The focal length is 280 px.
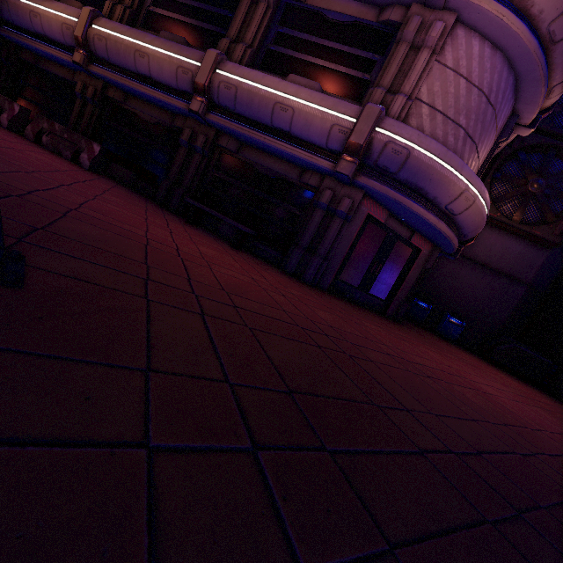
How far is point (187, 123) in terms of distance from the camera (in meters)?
9.05

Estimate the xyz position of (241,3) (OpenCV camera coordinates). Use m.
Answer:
(-1.22, -8.45, 8.55)

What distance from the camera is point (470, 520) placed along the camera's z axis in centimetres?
146

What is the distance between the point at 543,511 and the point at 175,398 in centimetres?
257

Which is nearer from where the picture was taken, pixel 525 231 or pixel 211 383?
pixel 211 383

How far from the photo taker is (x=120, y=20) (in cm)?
964

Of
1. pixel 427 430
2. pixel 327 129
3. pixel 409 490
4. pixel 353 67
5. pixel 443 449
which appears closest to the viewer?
pixel 409 490

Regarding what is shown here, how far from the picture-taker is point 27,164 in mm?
4914

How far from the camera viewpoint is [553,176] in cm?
1255

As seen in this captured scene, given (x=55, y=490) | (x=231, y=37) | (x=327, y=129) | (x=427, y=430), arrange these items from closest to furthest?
1. (x=55, y=490)
2. (x=427, y=430)
3. (x=327, y=129)
4. (x=231, y=37)

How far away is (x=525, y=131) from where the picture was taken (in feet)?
30.9

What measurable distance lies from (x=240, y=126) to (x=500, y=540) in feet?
29.7

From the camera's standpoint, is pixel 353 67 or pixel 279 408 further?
pixel 353 67

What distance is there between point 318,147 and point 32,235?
6899mm

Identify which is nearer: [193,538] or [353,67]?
[193,538]

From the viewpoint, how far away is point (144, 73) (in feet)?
29.0

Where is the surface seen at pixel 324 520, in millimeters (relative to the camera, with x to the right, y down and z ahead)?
(159, 890, 1049)

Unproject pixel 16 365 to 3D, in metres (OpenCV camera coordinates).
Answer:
(-0.99, 0.31, 1.05)

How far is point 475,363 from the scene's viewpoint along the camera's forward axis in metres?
9.31

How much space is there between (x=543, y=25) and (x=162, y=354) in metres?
10.9

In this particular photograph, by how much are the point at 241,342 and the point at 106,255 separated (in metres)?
1.52

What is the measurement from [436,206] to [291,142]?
4.29m

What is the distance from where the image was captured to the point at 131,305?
6.24 ft
